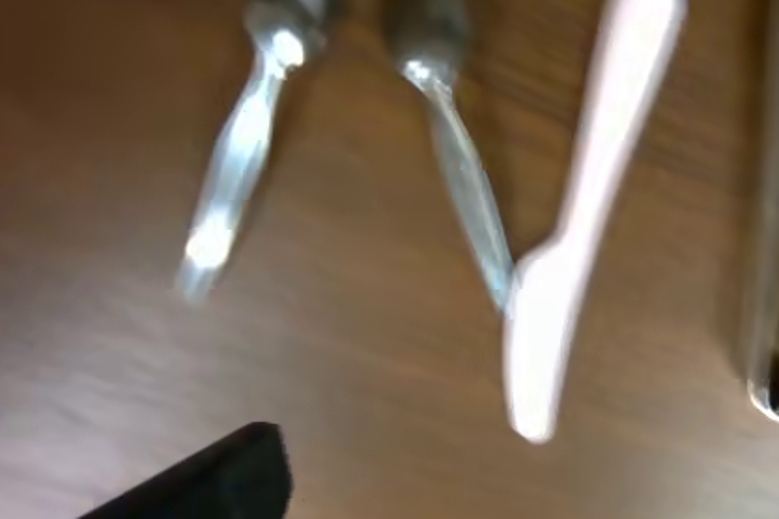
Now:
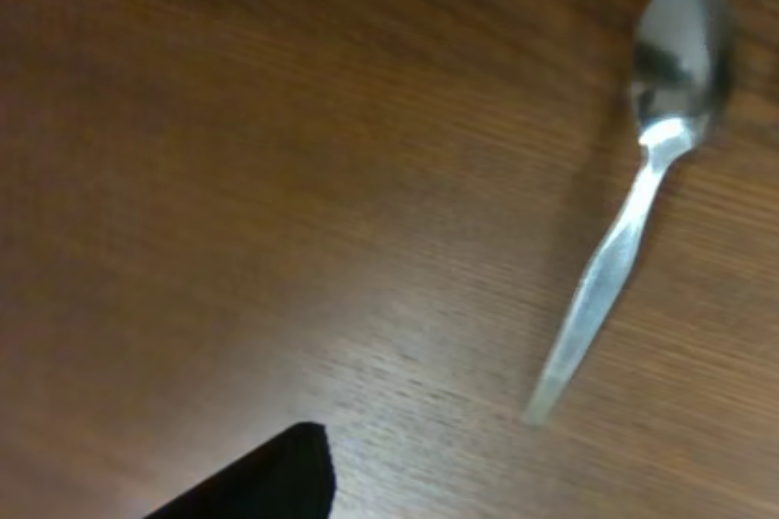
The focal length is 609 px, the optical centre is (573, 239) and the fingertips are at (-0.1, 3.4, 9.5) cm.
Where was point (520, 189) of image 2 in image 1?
[172, 88]
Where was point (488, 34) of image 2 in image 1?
out of view
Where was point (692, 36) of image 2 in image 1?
out of view
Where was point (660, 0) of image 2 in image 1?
out of view
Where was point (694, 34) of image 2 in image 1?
out of view
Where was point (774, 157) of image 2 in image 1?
[375, 76]
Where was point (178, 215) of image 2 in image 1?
out of view
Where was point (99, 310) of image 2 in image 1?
out of view
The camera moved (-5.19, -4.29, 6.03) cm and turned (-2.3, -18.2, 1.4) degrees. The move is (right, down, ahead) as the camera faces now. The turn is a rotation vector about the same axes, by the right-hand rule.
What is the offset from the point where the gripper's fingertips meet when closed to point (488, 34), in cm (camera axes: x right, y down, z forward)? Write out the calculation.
Match in image 1: out of view, so can't triangulate
Depth by eye ~ 15.9 cm
Right of the camera = (x - centre x) * depth / focal length = (488 - 573) * 15.9 / 609 = -2.2 cm
Down from the camera = (y - centre y) * depth / focal length = (34 - 239) * 15.9 / 609 = -5.4 cm
From the fingertips = (right, down, depth) - fingertips = (-2.2, -5.4, 15.9) - (-0.1, 3.4, 9.5) = (-2.1, -8.8, 6.4) cm
Between the fingers? no
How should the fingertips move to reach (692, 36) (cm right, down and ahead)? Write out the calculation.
Match in image 1: out of view, so can't triangulate
Depth by eye ~ 14.0 cm
Right of the camera = (x - centre x) * depth / focal length = (692 - 573) * 14.0 / 609 = 2.7 cm
Down from the camera = (y - centre y) * depth / focal length = (36 - 239) * 14.0 / 609 = -4.7 cm
From the fingertips = (right, down, depth) - fingertips = (2.7, -4.7, 14.0) - (-0.1, 3.4, 9.5) = (2.8, -8.1, 4.5) cm
Between the fingers? no
